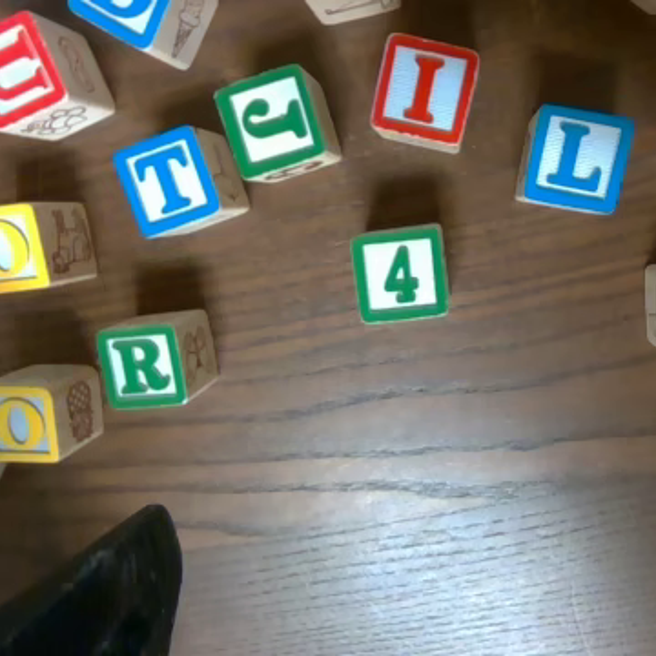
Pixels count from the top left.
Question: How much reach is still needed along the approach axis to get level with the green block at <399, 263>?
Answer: 117 millimetres

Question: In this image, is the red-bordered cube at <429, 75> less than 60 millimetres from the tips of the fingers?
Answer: no

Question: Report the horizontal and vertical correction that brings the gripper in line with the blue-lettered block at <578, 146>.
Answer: right: 50 millimetres; up: 45 millimetres

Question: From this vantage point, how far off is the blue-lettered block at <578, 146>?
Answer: 186 millimetres

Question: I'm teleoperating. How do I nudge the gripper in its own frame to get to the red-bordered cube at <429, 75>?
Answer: right: 3 millimetres; up: 66 millimetres; forward: 129 millimetres

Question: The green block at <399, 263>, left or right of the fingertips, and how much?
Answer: left: 6 millimetres

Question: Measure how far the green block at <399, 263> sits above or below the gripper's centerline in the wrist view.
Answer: up: 8 millimetres

